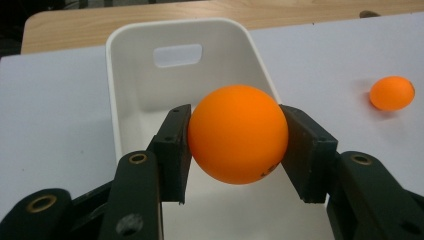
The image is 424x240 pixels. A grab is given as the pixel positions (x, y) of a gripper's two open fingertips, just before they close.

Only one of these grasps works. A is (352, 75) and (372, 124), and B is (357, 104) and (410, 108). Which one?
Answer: B

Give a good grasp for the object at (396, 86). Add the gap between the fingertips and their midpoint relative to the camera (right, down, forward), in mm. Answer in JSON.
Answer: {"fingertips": [[362, 82], [403, 119]], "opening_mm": 61, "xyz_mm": [205, -23, 258]}

